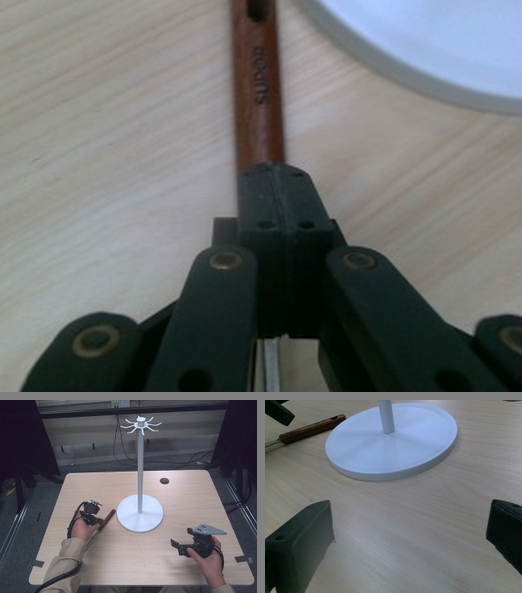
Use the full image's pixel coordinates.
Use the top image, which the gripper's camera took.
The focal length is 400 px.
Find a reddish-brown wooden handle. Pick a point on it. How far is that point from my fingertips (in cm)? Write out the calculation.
Where the fingertips would meet: pixel (266, 198), depth ≈ 11.4 cm
Reddish-brown wooden handle: pixel (258, 68), depth ≈ 14.4 cm
Forward = object depth − fingertip depth = 14.4 − 11.4 = 3.0 cm
Right of the fingertips ≈ 0.0 cm
Down from the fingertips ≈ -4.4 cm
Distance = √(forward² + right² + down²) = √(3.0² + 0.0² + (-4.4)²) = 5.3 cm
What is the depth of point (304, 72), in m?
0.155
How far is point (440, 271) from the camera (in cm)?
14.0
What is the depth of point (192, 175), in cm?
14.6
